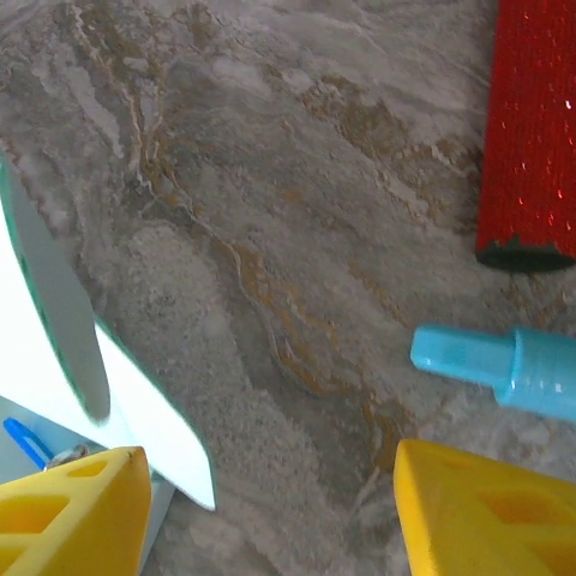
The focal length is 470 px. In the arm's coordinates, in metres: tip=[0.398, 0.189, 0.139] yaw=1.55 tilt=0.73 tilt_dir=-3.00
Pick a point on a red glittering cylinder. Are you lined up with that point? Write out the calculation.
Red glittering cylinder: at (541, 93)
Spot straight below the gripper: (311, 440)
Offset right in the picture ≈ 0.102 m
Offset up in the picture ≈ 0.135 m
Picture right, in the arm's axes = (cos(yaw), sin(yaw)) = (cos(1.55), sin(1.55)) = (0.021, 1.000)
Picture up, in the arm's axes = (-sin(yaw), cos(yaw)) = (-1.000, 0.021)
Move = offset right × picture right + offset up × picture up = 0.102 × (0.021, 1.000) + 0.135 × (-1.000, 0.021) = (-0.133, 0.105) m
Target = tip + move = (0.398, 0.189) + (-0.133, 0.105) = (0.265, 0.294) m
Distance to move = √((-0.133)² + 0.105²) = 0.169 m
Lined up (within 0.02 m)? 0.169 ≥ 0.02, so no
